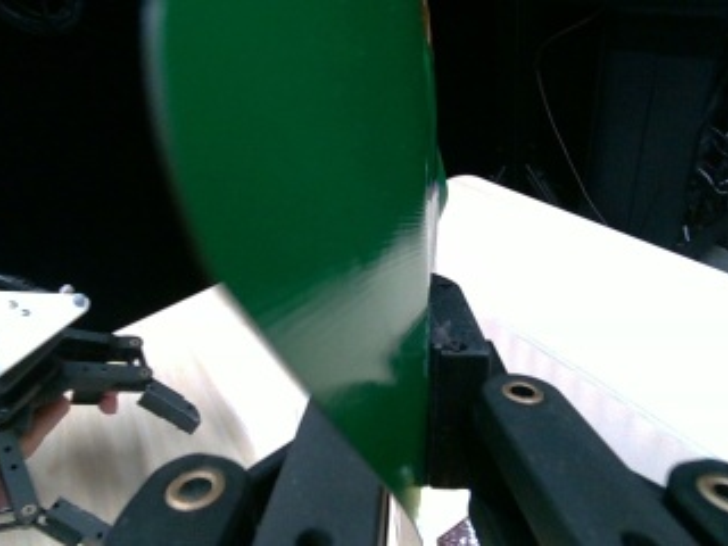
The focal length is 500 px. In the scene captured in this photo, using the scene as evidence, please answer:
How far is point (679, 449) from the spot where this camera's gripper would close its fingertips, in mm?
177

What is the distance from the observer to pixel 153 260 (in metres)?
0.88

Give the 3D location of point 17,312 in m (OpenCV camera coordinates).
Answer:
(-0.175, 0.020, 0.246)

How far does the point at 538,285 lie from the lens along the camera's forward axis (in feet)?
1.48

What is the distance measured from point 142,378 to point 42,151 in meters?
0.60

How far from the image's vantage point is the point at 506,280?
463mm

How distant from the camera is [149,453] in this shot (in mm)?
360

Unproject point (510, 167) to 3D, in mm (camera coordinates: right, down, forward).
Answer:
(436, -315, 1475)

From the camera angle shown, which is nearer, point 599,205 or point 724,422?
point 724,422

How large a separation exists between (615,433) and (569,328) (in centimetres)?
16.8

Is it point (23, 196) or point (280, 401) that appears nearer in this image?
point (280, 401)

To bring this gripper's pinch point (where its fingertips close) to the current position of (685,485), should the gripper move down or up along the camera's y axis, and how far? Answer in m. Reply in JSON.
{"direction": "down", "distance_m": 0.017}

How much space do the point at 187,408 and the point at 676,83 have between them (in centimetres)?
128.3

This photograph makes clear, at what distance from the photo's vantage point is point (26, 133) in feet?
2.32

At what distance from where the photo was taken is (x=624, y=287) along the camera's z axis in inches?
16.93

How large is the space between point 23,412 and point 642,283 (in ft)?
1.53

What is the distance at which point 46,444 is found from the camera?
383 mm

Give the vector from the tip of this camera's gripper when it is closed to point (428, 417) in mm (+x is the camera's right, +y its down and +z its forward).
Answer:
(2, 16, -35)

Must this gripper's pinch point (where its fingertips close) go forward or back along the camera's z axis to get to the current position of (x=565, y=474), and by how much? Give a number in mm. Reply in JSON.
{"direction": "back", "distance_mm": 57}

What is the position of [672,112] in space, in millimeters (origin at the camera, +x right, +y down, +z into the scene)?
(731, -381, 1173)

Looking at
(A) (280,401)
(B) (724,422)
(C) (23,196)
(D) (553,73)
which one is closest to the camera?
(B) (724,422)

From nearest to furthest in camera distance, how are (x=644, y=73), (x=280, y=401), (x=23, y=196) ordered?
(x=280, y=401), (x=23, y=196), (x=644, y=73)

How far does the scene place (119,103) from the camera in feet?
2.46

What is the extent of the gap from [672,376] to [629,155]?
1121 millimetres

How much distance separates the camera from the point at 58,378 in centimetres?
28.3

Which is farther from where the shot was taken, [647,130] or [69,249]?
[647,130]

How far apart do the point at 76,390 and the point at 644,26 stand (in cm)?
132.9
